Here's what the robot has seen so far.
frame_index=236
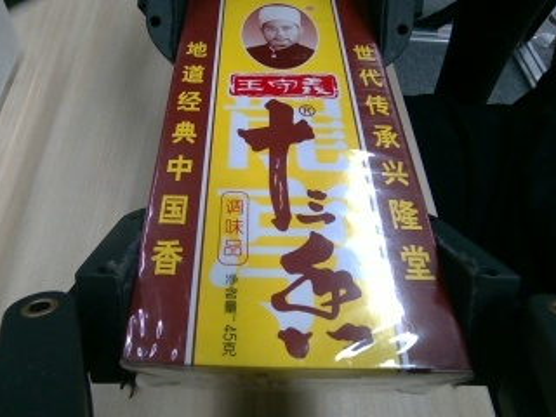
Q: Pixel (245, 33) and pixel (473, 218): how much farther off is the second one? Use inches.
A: 7.2 inches
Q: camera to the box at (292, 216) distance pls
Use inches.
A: 3.0 inches
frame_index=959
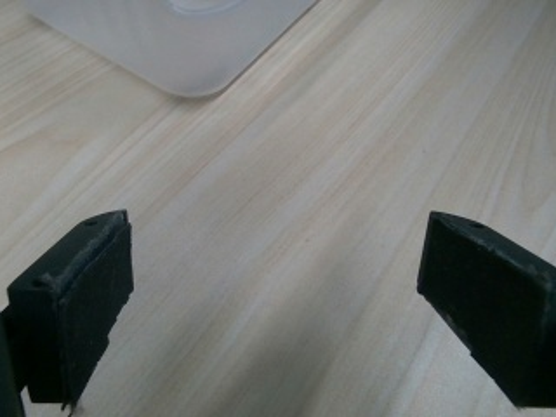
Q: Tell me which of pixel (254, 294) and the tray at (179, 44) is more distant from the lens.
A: the tray at (179, 44)
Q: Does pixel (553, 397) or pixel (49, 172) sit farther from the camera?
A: pixel (49, 172)
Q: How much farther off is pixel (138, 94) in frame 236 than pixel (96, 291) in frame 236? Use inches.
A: 5.4 inches
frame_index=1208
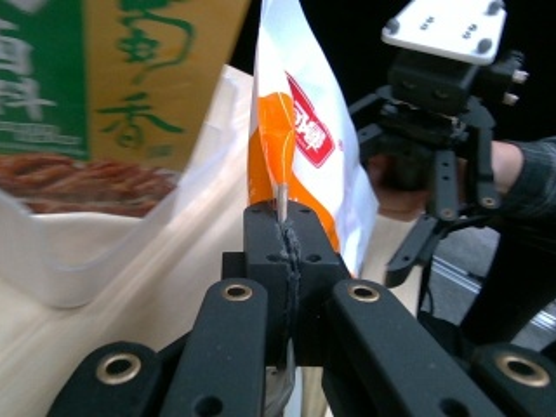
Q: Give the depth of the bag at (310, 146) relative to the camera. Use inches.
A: 5.7 inches
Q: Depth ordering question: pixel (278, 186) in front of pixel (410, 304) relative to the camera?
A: yes
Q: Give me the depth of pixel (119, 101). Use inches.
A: 6.6 inches
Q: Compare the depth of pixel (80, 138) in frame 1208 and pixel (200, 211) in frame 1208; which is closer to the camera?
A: pixel (80, 138) in frame 1208
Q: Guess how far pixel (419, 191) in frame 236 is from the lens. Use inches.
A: 3.2 inches
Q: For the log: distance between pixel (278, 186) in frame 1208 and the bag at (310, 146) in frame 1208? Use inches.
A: 1.6 inches
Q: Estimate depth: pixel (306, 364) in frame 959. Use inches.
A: 5.0 inches
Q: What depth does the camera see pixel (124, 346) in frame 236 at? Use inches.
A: 2.4 inches
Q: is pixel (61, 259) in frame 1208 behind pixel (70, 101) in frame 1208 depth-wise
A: yes
